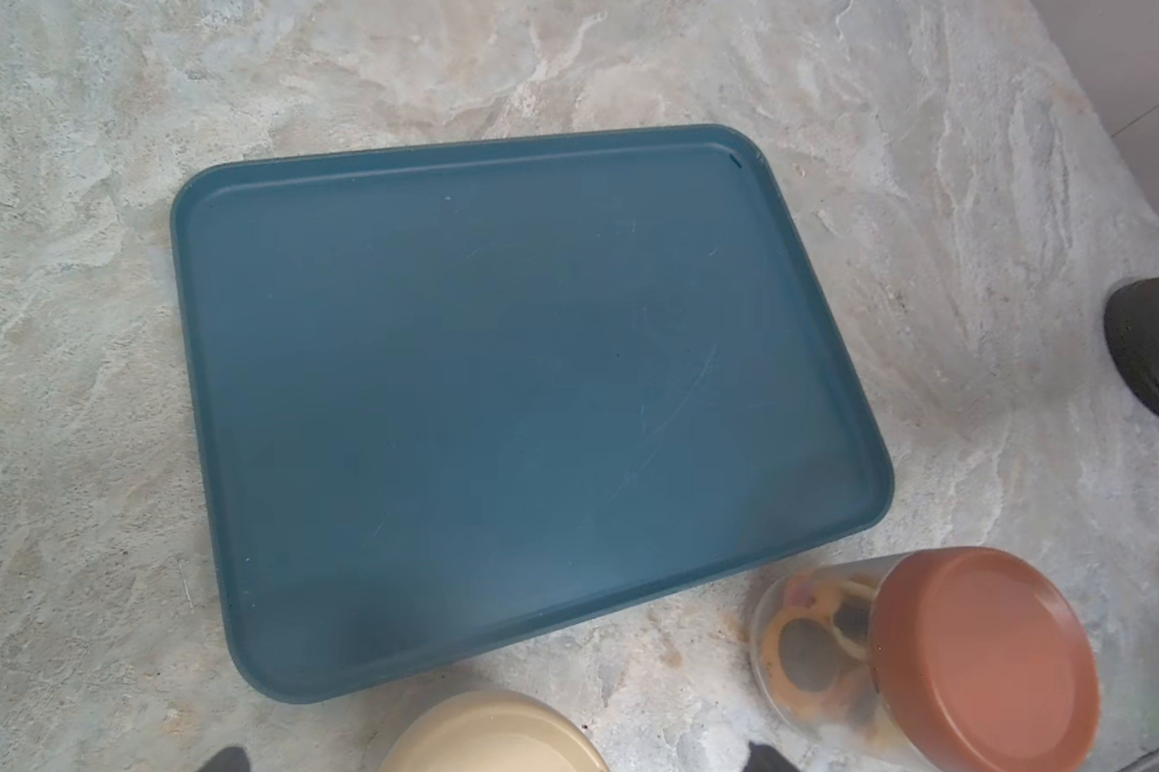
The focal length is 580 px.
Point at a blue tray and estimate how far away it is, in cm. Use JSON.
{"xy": [535, 408], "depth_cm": 31.6}
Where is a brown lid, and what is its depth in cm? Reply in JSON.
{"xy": [981, 658], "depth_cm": 22.9}
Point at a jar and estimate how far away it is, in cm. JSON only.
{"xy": [923, 658], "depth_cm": 22.5}
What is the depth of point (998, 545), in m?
0.36
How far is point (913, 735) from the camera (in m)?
0.23
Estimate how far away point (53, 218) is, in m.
0.30
